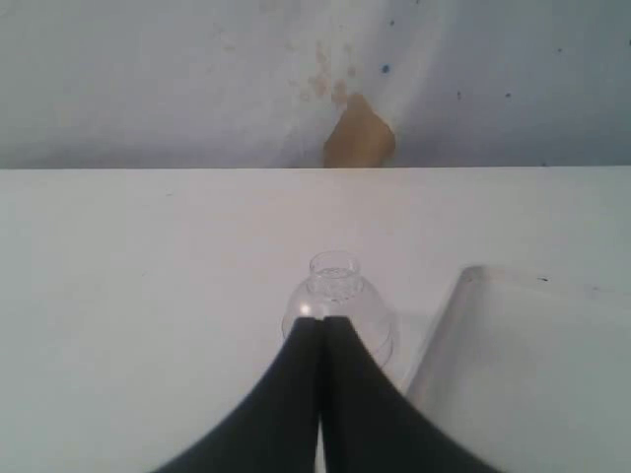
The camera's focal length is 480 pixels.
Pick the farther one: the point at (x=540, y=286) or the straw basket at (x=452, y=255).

not visible

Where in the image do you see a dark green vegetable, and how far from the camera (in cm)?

not visible

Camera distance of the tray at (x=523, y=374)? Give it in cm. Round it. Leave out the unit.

36

